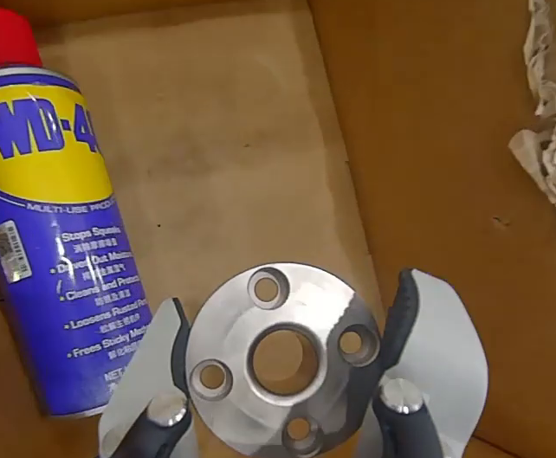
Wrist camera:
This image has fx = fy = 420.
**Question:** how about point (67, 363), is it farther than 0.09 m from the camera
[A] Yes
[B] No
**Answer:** [A]

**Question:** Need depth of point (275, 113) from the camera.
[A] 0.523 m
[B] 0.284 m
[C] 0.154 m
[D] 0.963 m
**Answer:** [B]

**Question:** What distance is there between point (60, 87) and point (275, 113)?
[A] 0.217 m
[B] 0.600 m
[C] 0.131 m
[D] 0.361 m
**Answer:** [C]

